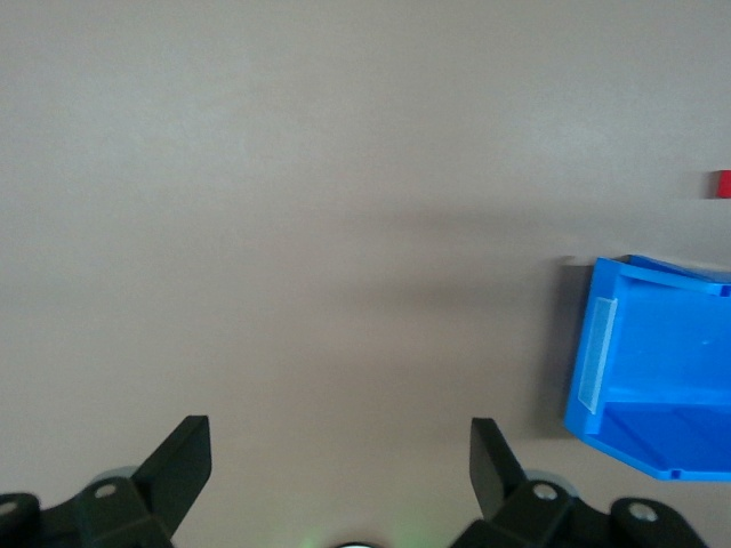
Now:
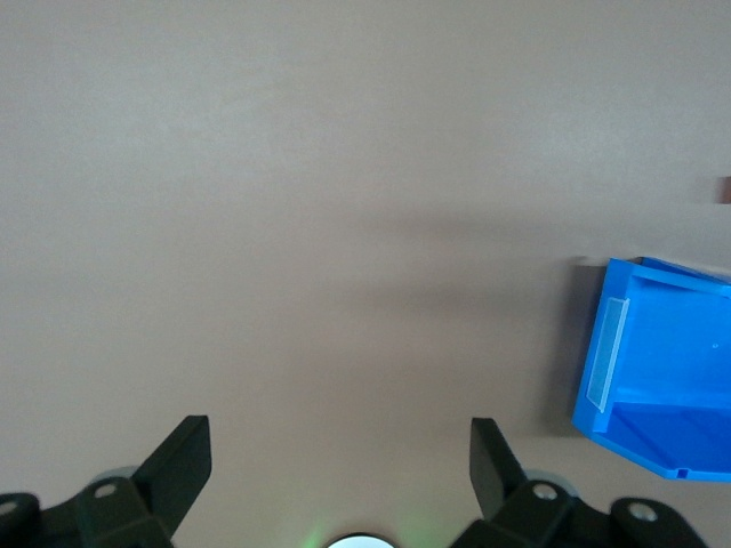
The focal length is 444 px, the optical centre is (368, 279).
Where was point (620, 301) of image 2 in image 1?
[609, 301]
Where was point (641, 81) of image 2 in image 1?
[623, 77]
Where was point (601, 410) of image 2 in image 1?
[592, 411]
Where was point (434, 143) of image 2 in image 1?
[415, 145]
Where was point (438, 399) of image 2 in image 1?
[427, 404]
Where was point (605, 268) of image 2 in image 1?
[593, 268]
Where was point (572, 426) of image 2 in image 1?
[564, 428]
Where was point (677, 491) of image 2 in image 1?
[671, 492]
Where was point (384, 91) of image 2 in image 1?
[362, 94]
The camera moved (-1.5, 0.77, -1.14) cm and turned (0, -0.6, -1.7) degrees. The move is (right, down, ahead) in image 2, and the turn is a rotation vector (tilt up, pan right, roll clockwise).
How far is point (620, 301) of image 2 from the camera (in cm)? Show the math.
Match in image 1: (609, 301)
Lens distortion: small
With the camera's turn undone = (609, 301) rotated by (0, 0.6, 1.7) degrees = (614, 308)
Parallax in y = 308 - 301 = 7 px, too small to triangulate
Estimated depth ≈ 56.0 cm
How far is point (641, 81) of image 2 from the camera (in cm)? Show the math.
Match in image 1: (623, 77)
Lens distortion: small
With the camera's turn undone = (623, 77) rotated by (0, 0.6, 1.7) degrees = (635, 84)
Parallax in x = 635 - 641 = -6 px, too small to triangulate
Estimated depth ≈ 55.1 cm
